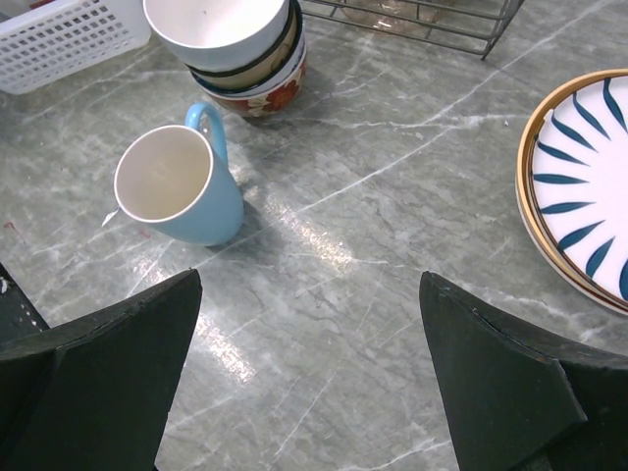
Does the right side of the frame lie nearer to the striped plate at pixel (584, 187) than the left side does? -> yes
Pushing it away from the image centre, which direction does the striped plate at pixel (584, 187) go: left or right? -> right
